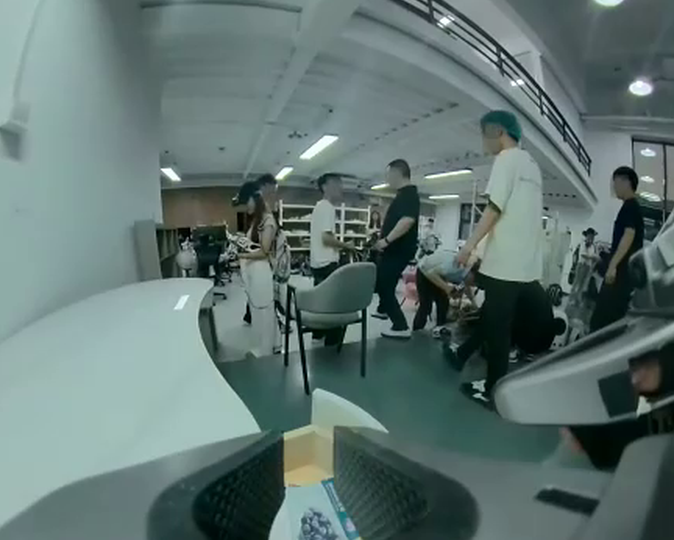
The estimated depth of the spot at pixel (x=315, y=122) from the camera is 3.3 m.
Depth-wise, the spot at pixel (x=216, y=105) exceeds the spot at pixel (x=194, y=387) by 2.3 m.
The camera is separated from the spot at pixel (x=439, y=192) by 5.1 m.
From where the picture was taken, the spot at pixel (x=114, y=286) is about 0.9 m away.
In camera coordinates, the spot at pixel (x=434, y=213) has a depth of 5.2 m.
